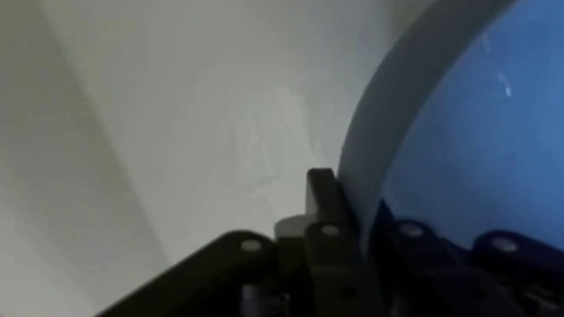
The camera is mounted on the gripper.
The depth at the blue bowl at <555, 113> is 0.18m.
The distance from the camera to pixel <101, 154> is 0.26m.
The camera sees pixel <508, 158> at a depth of 0.19m.
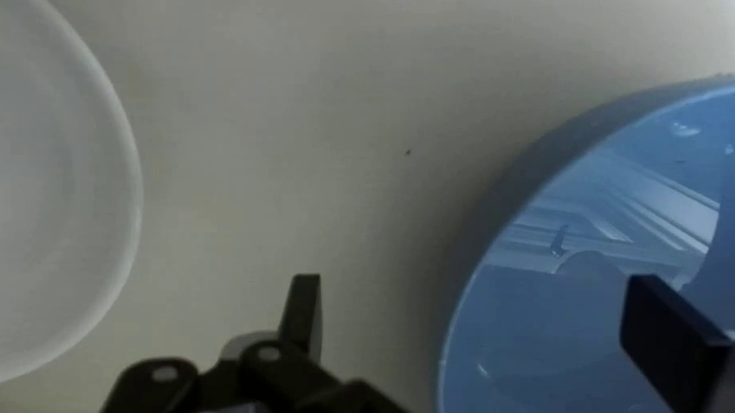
The depth at the glossy blue bowl at <553, 355> is 0.24m.
The distance from the camera to pixel <118, 171> is 0.19m.
The camera sees pixel <155, 23> at a depth of 0.18m.
